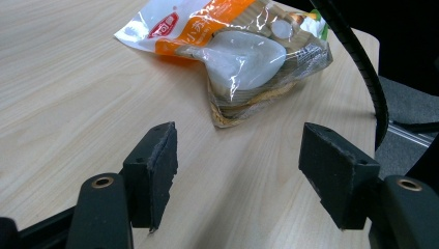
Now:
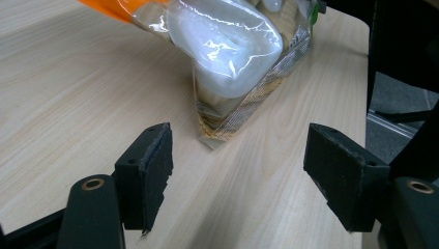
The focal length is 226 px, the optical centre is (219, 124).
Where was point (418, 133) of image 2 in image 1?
[434, 142]
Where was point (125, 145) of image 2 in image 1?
hidden
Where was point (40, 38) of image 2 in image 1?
[83, 62]
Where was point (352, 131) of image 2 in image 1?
[362, 142]
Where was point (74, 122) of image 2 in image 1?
[113, 135]
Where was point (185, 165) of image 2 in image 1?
[209, 172]
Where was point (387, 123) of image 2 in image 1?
[406, 134]
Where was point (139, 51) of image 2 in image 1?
[165, 71]
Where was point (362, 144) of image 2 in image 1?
[371, 155]
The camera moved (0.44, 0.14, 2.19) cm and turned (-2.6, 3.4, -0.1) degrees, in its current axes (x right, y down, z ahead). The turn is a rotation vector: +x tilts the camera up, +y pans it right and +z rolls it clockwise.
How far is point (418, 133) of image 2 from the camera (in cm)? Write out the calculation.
Same point in image 1: (434, 142)
Lens distortion: small
With the camera's turn undone = (434, 142) rotated by (2.6, -3.4, 0.1) degrees = (409, 131)
Parallax in x = 409 - 418 = -9 px, too small to triangulate
Depth by eye: about 30.6 cm
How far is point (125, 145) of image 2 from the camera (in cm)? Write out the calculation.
Same point in image 1: hidden, so can't triangulate
Depth by eye: about 15.2 cm
